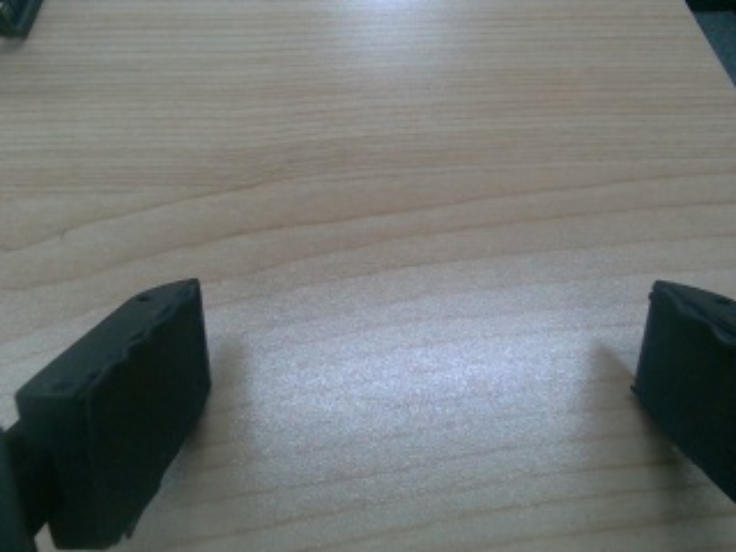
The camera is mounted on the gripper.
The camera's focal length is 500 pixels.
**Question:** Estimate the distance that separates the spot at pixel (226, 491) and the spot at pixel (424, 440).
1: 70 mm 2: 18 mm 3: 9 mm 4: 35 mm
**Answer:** 4

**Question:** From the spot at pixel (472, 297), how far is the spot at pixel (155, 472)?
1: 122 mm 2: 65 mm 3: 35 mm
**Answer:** 2

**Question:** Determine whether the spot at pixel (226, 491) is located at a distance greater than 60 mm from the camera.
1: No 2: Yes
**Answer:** 2

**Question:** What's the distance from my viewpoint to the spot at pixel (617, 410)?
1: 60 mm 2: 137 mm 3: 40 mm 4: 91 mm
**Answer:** 4

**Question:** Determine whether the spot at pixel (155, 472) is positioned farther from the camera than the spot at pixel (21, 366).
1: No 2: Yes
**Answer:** 1

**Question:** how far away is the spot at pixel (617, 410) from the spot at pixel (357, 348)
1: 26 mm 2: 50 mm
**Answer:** 2

